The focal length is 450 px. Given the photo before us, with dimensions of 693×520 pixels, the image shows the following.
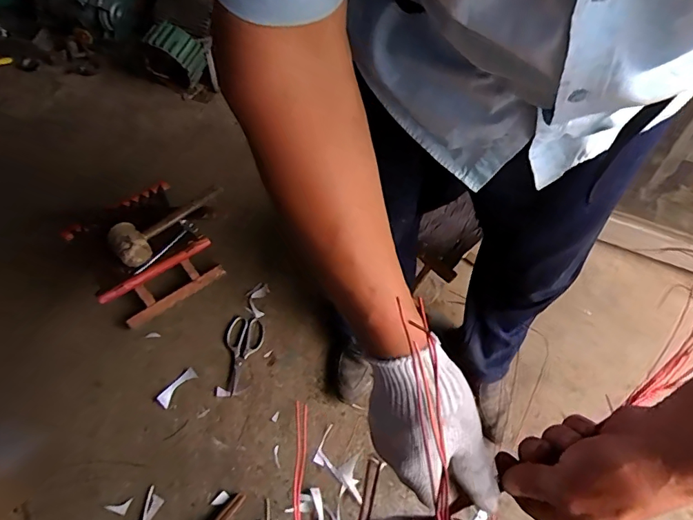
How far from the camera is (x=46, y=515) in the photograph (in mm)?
971

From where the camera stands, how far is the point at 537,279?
28.96 inches

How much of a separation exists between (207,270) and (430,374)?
37.94 inches

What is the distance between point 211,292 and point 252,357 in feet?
0.798

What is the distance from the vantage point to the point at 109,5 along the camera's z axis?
135.3 centimetres

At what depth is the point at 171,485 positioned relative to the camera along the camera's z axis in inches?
39.65

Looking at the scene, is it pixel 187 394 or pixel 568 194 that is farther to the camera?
pixel 187 394

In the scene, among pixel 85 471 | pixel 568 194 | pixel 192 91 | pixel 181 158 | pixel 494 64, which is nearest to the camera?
pixel 494 64

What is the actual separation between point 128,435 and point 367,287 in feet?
3.191

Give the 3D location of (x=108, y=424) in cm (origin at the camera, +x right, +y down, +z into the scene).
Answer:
(-56.7, 39.2, 106.5)

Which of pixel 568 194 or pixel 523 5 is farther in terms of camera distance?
pixel 568 194

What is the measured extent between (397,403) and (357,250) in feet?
0.397

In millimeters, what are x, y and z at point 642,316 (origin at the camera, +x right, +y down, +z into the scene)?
(785, 149, 1187)

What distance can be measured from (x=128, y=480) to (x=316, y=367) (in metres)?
0.487

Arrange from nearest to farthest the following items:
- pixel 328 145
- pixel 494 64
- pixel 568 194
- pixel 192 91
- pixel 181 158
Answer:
1. pixel 328 145
2. pixel 494 64
3. pixel 568 194
4. pixel 181 158
5. pixel 192 91

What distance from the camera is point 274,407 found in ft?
3.560

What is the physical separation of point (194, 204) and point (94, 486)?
2.264 feet

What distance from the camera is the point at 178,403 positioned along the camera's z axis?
109.6 cm

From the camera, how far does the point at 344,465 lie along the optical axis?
3.368 ft

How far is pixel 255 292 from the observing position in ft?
3.949

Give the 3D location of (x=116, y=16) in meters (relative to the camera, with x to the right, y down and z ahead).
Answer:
(-0.715, -0.756, 1.387)

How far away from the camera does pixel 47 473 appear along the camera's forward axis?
1.024m

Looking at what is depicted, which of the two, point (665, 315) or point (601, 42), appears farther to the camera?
point (665, 315)
